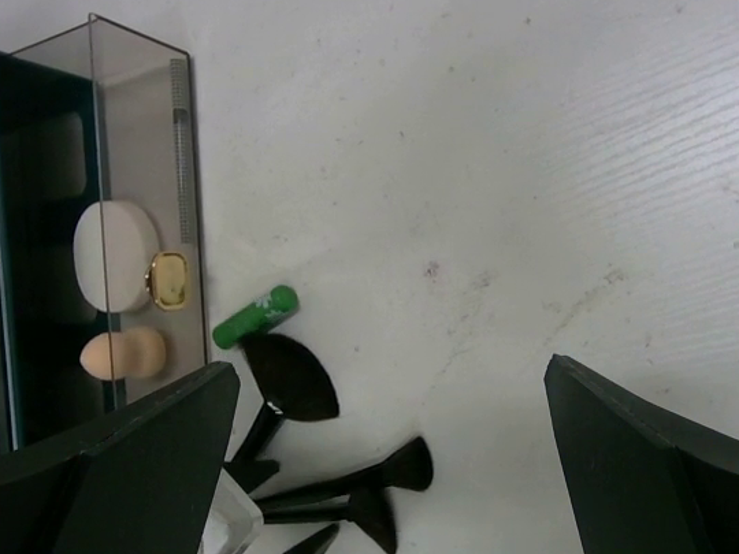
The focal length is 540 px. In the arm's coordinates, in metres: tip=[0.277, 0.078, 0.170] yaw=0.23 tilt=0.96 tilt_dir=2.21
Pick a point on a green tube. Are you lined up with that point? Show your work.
Green tube: at (274, 307)
Where the gripper would land if lowered straight down: (543, 331)
Error right in the picture ≈ -0.170 m
Error up in the picture ≈ 0.013 m
Picture right, in the arm's axes = (cos(yaw), sin(yaw)) = (cos(0.23), sin(0.23)) = (0.974, 0.228)
Picture up, in the arm's axes = (-sin(yaw), cos(yaw)) = (-0.228, 0.974)
Move = error right × picture right + error up × picture up = -0.170 × (0.974, 0.228) + 0.013 × (-0.228, 0.974) = (-0.169, -0.026) m
New position = tip + move = (0.277, 0.078) + (-0.169, -0.026) = (0.108, 0.052) m
Distance to move = √((-0.169)² + (-0.026)²) = 0.171 m
Lined up (within 0.02 m)? 0.171 ≥ 0.02, so no
